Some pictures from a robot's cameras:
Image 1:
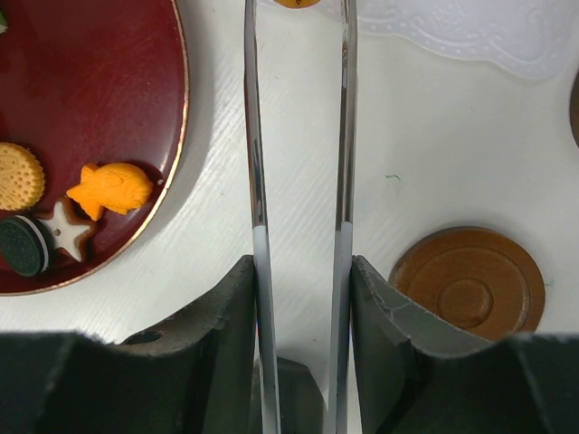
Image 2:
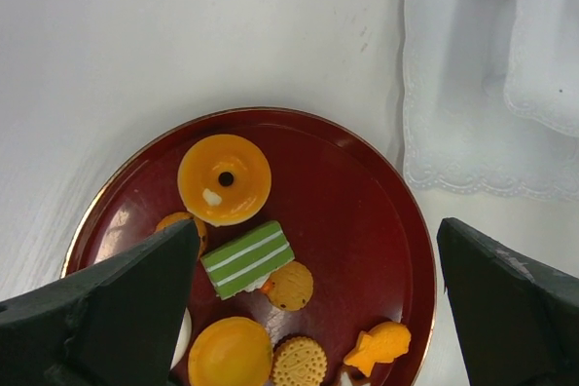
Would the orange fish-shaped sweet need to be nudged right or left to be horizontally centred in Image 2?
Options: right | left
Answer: left
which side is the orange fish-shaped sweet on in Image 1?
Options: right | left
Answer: left
